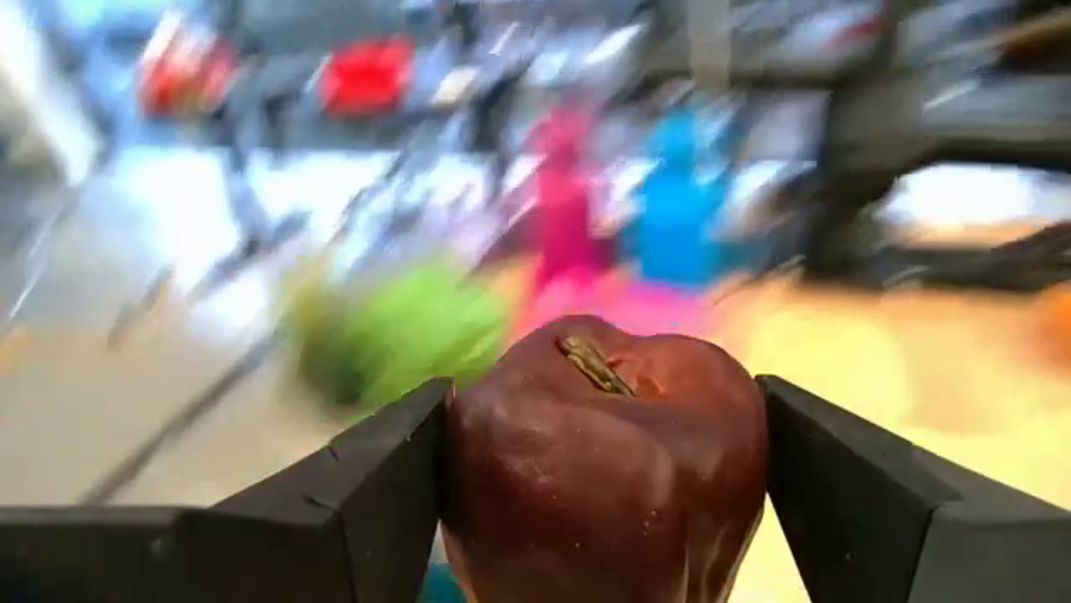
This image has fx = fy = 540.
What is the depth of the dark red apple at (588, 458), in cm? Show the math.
Real span ≈ 5.1 cm
Endpoints: (445, 458), (765, 458)
Apparent span = 765 − 445 = 320 px
Distance = focal length × real span / apparent span = 540 × 5.1 / 320 = 8.6 cm
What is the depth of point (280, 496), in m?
0.06
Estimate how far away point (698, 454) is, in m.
0.08
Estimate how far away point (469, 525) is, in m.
0.09
